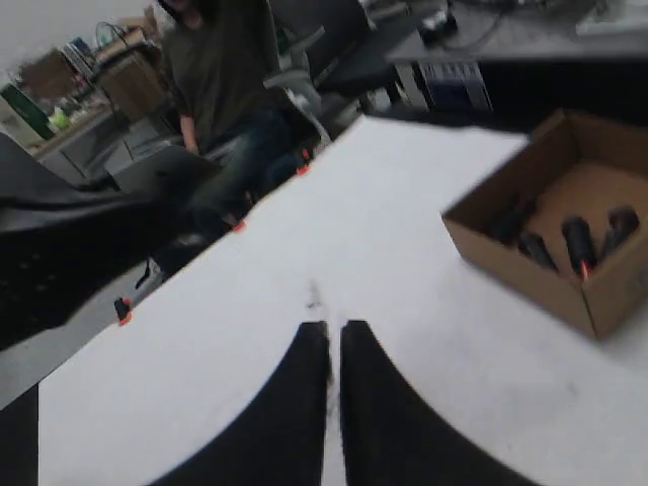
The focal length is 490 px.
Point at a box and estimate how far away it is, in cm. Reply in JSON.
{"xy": [583, 164], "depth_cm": 46.8}
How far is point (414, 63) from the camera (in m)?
0.733
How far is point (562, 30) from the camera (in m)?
0.575
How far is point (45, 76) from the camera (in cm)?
306.4
